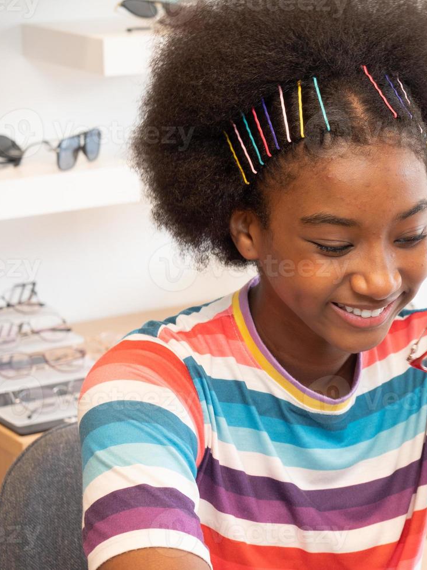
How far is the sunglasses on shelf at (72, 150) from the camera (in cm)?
225.6
